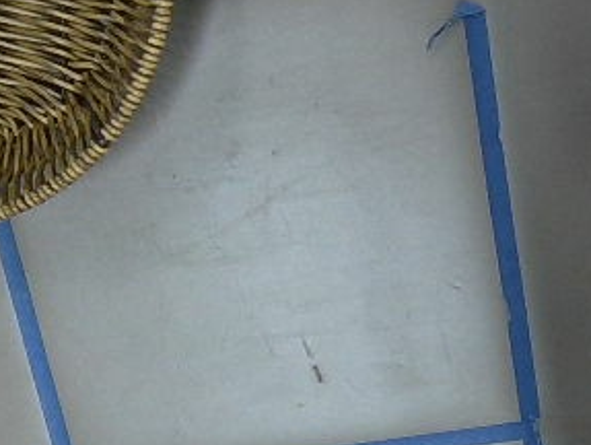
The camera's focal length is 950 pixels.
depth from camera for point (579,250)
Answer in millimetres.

I'd say 433 millimetres.

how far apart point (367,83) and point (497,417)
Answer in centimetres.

17.2 centimetres or so.

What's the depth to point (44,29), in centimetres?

It's 44.8 centimetres away.

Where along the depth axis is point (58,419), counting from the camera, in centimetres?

That's 49.2 centimetres.

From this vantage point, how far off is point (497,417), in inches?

Estimated at 17.9 inches.

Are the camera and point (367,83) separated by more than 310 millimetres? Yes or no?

yes

